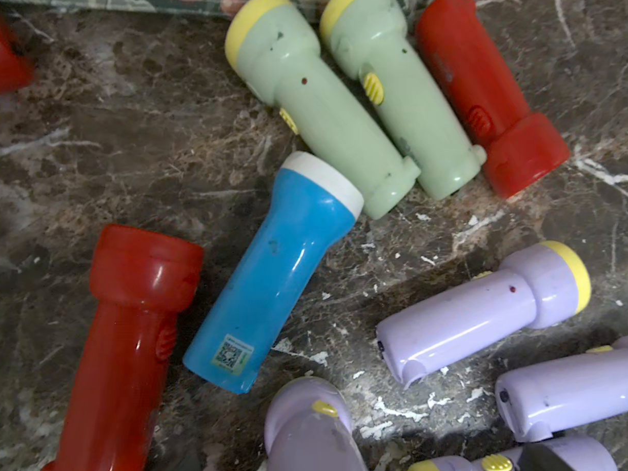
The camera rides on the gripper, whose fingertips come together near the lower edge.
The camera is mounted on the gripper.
To face the red flashlight @ x=518, y=135 head-on, the hand should translate 94 mm right and 63 mm up.
Along where the gripper points, the separation between its tips and the red flashlight @ x=518, y=135 is 151 mm.
